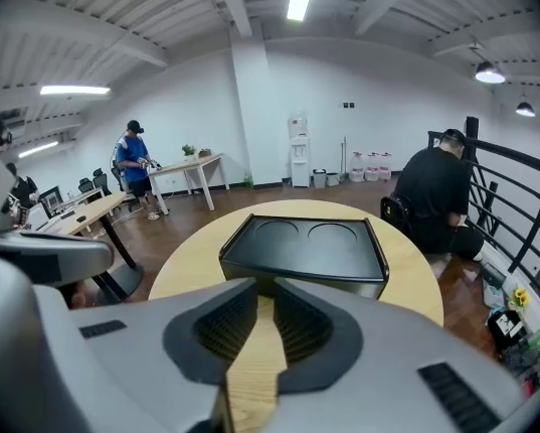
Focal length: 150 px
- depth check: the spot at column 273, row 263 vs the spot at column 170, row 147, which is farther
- The spot at column 170, row 147
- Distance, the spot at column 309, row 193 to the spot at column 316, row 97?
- About 5.3 feet
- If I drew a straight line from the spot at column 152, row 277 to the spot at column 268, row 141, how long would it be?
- About 7.8 feet
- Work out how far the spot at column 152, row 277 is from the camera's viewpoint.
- About 3.7 feet
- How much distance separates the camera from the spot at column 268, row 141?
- About 7.5 feet
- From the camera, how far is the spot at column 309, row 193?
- About 7.5 feet
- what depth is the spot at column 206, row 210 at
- About 7.1 feet
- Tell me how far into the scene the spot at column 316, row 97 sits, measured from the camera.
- About 6.6 feet
